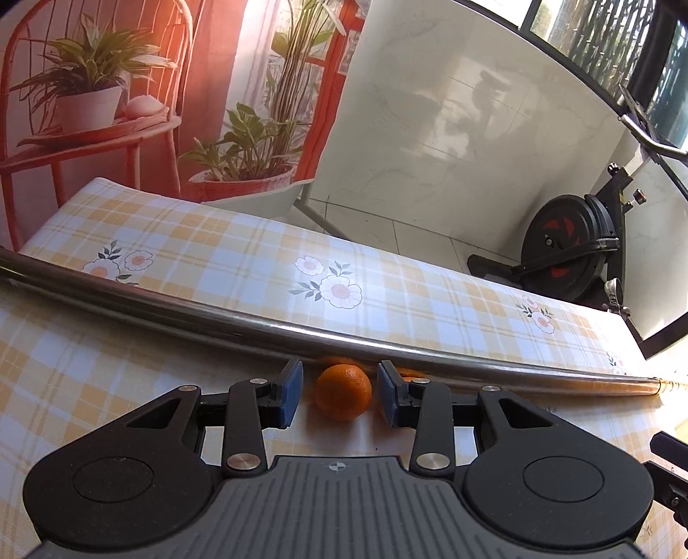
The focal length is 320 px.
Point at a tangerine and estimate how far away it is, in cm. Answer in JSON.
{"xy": [342, 387], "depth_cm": 18.5}
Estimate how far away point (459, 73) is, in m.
0.933
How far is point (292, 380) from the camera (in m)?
0.116
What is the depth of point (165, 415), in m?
0.079
